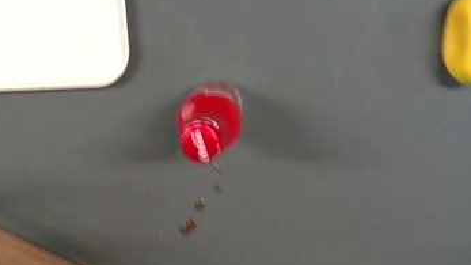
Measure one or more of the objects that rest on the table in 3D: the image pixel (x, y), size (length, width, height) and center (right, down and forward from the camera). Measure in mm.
red bottle: [209, 118], [46, 41, 183], [-19, -19, 435] mm

